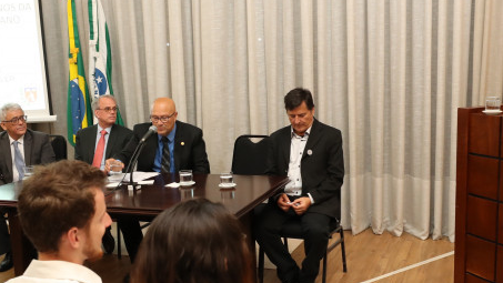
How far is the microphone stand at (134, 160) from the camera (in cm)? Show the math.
Opposite edges: (146, 133), (126, 184)
Physical span ≈ 32.2 cm
Span in pixels = √((146 - 126)² + (184 - 133)²) = 55 px
Focal length ≈ 600 px
Distance from the camera = focal length · physical span / span in pixels = 600 · 32.2 / 55 = 351.3 cm
